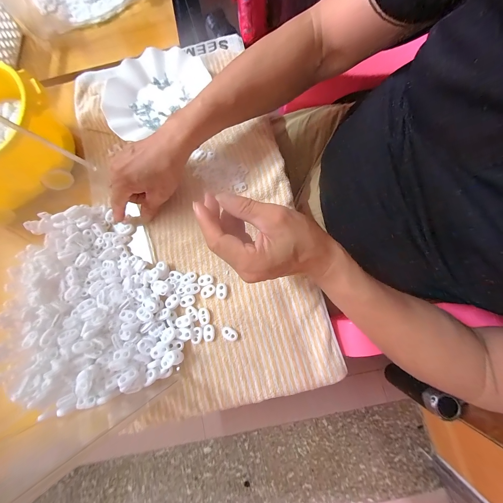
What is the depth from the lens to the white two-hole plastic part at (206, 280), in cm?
32.4
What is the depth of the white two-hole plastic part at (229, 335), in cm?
30.7
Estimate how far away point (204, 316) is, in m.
0.31
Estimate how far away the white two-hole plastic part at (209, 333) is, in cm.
31.0
